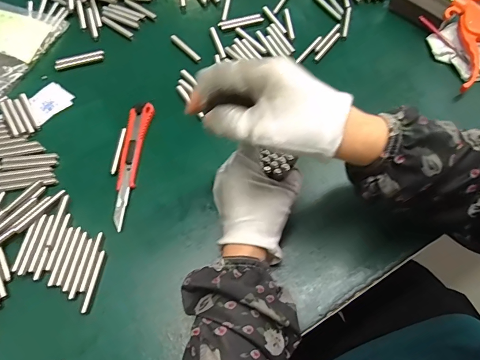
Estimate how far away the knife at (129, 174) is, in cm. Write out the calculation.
Edges: (150, 103), (116, 231)
True span parallel to the image plane ≈ 14.8 cm
Span in the image = sqrt((150 - 116)^2 + (231 - 103)^2) = 132 px
Focal length ≈ 350 px
Distance = focal length * true span / span in the image = 350 * 14.8 / 132 = 39.2 cm
